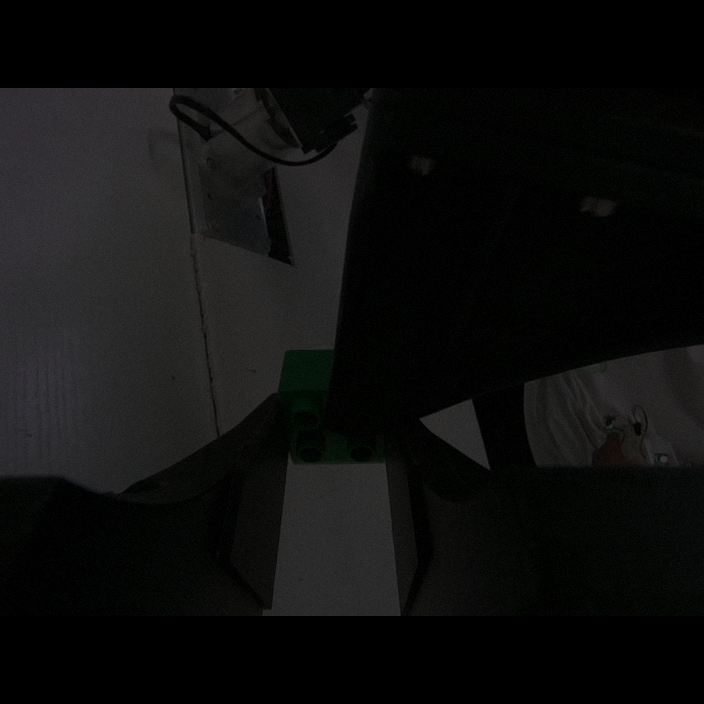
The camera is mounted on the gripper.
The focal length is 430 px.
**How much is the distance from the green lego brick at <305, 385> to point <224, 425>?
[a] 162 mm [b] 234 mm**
b

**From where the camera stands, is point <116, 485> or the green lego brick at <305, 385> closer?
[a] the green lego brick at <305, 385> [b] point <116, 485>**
a

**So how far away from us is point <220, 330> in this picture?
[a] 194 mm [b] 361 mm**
b

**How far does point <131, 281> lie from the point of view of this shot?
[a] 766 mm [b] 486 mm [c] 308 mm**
c

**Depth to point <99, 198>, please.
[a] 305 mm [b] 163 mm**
a

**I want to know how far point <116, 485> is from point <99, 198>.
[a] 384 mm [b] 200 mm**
b

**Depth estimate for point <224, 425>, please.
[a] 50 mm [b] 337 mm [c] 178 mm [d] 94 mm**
b

